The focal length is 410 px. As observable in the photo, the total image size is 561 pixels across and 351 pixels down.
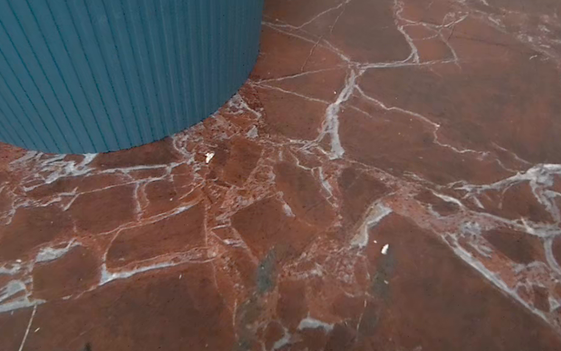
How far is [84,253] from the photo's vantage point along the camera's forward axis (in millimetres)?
191

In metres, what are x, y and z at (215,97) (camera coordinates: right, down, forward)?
(-0.038, -0.043, 0.236)

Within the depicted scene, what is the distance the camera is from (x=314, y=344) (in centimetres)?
17.4

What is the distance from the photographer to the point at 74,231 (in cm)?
19.7

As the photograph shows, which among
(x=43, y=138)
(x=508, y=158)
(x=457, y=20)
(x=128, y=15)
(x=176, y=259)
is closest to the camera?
(x=128, y=15)

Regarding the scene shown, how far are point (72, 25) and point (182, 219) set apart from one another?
0.093 meters

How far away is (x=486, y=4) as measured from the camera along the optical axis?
13.22 inches

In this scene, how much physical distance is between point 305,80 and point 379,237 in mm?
112

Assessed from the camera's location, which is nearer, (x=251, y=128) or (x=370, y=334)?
(x=370, y=334)

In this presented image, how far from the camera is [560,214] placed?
218mm

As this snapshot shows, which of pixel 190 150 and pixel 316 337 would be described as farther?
pixel 190 150

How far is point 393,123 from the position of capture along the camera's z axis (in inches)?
9.80

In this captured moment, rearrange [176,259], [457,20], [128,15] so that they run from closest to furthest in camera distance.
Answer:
[128,15], [176,259], [457,20]

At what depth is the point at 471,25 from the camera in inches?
12.47

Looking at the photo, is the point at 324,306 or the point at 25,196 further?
the point at 25,196

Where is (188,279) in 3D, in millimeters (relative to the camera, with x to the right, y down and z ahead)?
(-40, 42, 187)

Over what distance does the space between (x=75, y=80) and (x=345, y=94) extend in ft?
0.507

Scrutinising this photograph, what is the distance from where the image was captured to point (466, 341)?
178 millimetres

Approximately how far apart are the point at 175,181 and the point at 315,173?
2.91 inches

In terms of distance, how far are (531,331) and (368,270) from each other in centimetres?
7.3

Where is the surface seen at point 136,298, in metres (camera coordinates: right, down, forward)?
(-0.061, 0.048, 0.181)

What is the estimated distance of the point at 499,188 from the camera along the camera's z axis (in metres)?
0.225

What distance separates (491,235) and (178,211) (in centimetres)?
15.7
